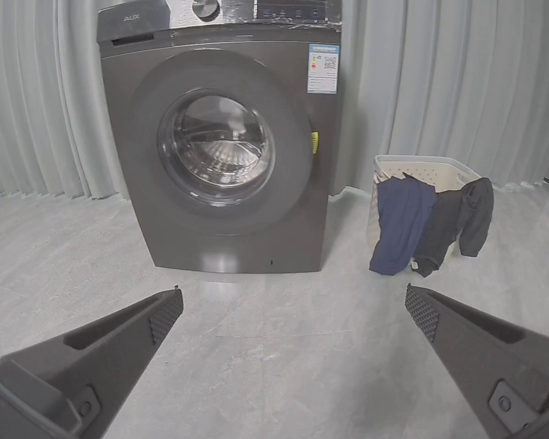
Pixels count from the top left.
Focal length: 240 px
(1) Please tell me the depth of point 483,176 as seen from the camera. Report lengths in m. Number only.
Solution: 1.199
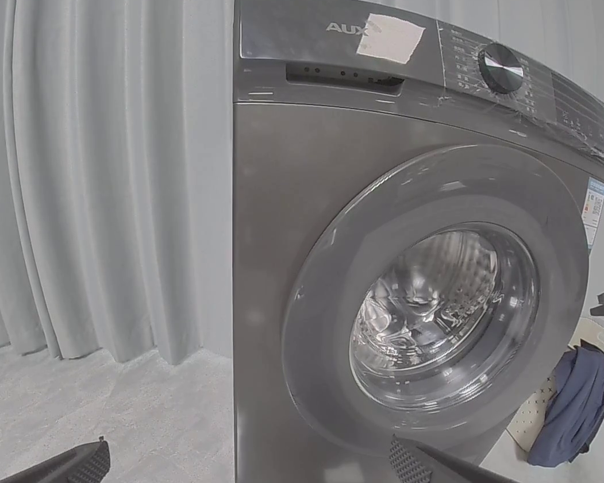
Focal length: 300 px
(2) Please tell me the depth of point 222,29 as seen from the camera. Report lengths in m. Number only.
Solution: 0.678
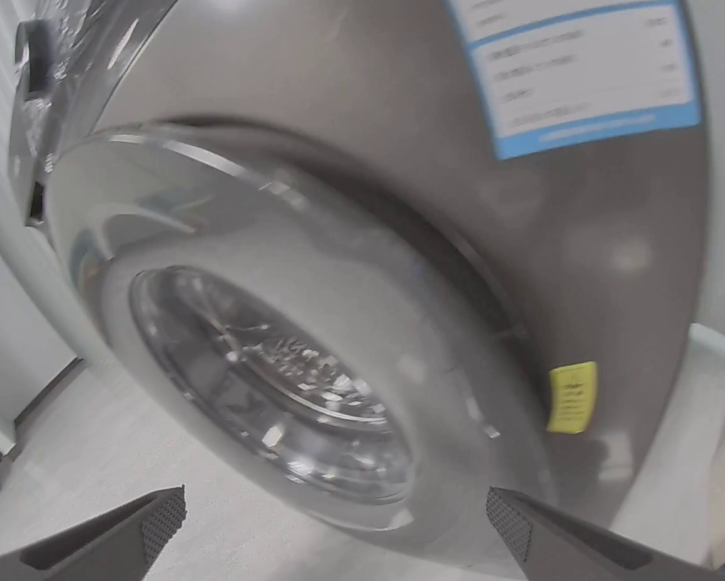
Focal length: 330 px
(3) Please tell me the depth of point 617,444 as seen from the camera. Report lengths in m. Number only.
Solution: 0.148
